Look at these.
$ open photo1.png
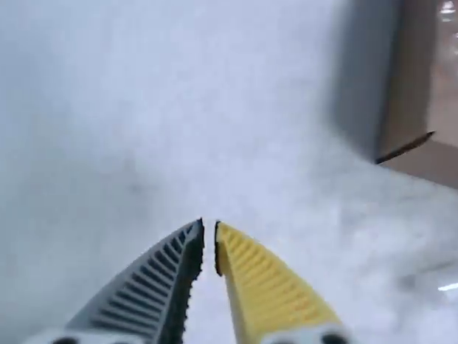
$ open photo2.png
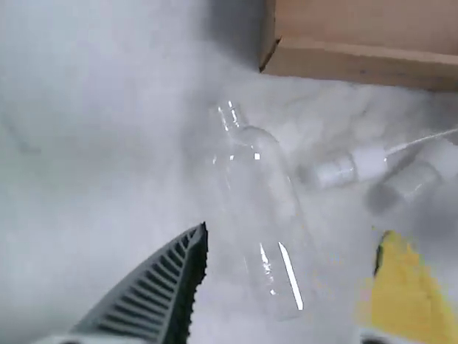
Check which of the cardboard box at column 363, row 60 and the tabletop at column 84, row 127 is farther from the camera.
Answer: the tabletop
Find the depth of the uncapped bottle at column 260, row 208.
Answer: around 20.5 cm
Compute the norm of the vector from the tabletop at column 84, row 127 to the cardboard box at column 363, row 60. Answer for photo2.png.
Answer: around 15.7 cm
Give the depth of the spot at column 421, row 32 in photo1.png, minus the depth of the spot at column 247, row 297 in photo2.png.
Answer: -2.9 cm
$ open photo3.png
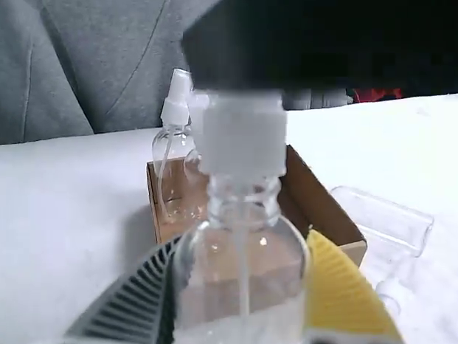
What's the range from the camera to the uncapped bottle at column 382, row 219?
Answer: around 34.6 cm
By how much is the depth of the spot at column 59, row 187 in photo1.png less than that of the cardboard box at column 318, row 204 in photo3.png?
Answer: 14.2 cm
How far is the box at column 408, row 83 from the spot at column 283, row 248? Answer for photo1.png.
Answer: around 11.3 cm
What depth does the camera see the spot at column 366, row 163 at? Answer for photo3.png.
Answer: around 43.0 cm
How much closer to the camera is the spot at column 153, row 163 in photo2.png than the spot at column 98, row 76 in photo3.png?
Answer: 27.9 cm
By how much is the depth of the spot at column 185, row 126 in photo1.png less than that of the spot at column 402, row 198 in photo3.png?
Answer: 17.3 cm
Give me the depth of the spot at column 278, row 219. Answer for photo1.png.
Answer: around 18.9 cm
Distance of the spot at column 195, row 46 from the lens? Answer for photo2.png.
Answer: around 19.7 cm
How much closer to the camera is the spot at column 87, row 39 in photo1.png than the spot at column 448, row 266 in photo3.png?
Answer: 8.8 cm
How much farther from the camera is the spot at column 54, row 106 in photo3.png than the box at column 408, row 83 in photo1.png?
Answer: 29.9 cm
